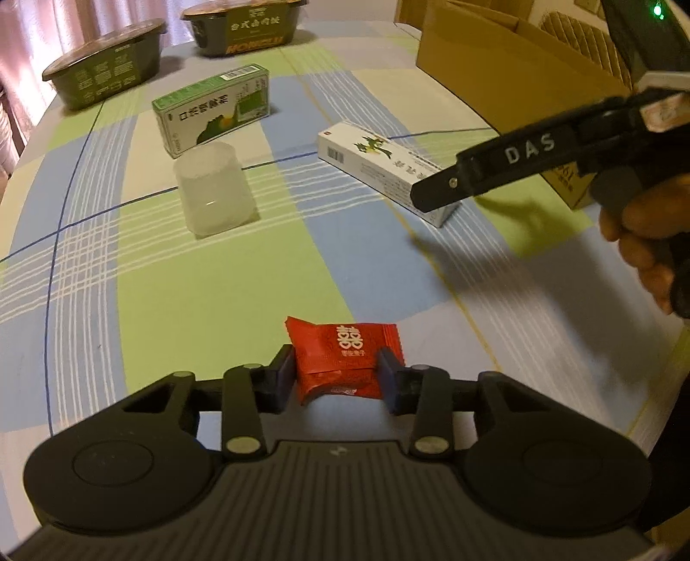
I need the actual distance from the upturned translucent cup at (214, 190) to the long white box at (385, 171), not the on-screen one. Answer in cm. About 13 cm.
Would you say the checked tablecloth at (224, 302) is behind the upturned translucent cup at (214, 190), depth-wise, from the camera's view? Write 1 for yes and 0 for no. 0
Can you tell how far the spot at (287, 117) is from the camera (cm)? 31 cm.
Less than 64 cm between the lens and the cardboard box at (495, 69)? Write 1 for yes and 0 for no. 1
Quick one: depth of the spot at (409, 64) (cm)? It's about 43 cm away.
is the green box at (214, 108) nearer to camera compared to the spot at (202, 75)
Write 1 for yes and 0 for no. 1
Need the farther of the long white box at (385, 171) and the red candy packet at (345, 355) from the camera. Probably the long white box.
